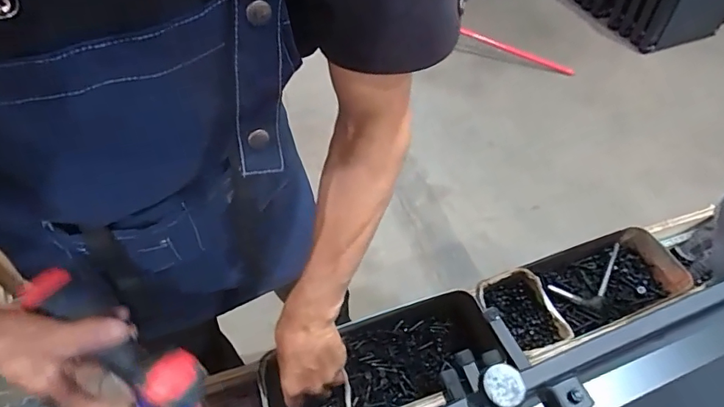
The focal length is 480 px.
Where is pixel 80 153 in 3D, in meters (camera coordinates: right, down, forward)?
(-0.176, -0.031, 0.303)

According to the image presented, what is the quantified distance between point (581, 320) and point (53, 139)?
0.709 meters

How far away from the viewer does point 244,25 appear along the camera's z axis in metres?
0.271

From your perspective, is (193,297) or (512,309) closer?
(193,297)

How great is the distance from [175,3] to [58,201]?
0.639 feet

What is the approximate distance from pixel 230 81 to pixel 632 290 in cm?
72.6

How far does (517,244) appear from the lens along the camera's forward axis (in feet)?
5.070

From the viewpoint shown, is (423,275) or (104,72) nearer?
(104,72)

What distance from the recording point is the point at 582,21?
2249 millimetres

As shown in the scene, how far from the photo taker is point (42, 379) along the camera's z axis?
0.444 meters

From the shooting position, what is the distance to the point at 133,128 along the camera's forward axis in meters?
0.303

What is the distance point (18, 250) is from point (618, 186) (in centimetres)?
189.3

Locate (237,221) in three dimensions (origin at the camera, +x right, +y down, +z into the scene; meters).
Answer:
(-0.148, 0.021, 0.577)

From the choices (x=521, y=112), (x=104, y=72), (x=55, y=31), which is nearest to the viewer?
(x=55, y=31)

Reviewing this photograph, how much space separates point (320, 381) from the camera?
559mm

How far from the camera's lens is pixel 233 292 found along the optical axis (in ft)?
2.287

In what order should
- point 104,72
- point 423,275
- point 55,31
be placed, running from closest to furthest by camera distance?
point 55,31
point 104,72
point 423,275

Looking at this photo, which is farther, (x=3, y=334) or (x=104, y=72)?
(x=3, y=334)

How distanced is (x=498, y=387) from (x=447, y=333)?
0.396 m

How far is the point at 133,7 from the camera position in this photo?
0.769 ft

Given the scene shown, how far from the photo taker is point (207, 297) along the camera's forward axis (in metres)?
0.660

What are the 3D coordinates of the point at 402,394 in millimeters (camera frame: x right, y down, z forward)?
(55, 259, 658)

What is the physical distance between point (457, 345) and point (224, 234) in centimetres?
38.0
